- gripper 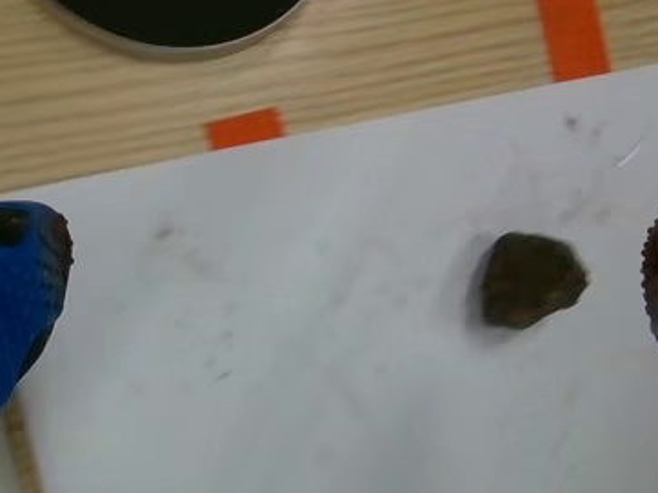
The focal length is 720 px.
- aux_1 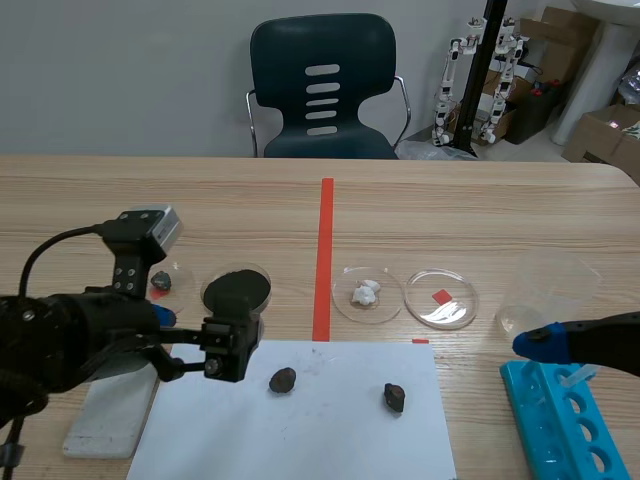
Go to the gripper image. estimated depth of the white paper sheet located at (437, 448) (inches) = 8
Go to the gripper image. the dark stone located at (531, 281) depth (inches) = 7
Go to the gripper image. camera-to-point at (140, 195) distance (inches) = 7
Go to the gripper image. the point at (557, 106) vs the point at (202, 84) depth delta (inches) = 1
